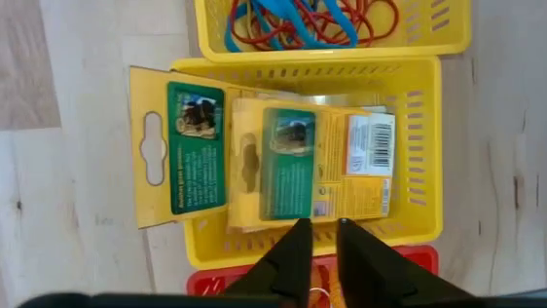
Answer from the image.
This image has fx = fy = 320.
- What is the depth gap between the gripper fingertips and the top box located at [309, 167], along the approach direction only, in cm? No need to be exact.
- 8 centimetres
